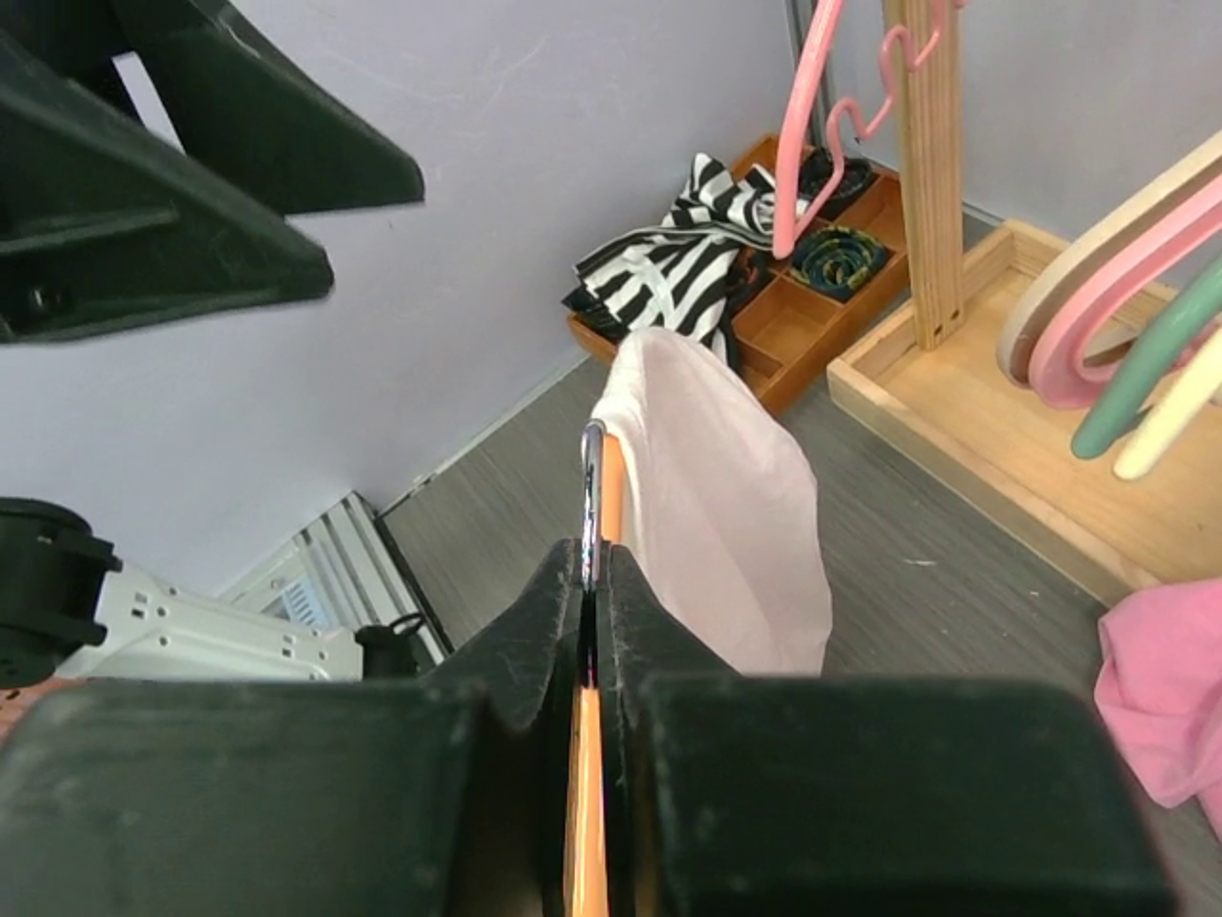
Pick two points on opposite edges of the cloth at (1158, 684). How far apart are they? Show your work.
Physical span: about 13.5 cm
Opposite edges: (1158, 587), (1158, 801)
Span in pixels = 801 - 587 = 214 px
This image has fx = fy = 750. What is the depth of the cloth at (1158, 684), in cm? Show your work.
Distance = focal length * physical span / span in pixels = 750 * 13.5 / 214 = 47.3 cm
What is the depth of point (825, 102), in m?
0.894
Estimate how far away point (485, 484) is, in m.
0.834
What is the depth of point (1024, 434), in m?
0.641
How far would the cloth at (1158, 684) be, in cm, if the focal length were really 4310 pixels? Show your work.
Distance = focal length * physical span / span in pixels = 4310 * 13.5 / 214 = 271.9 cm
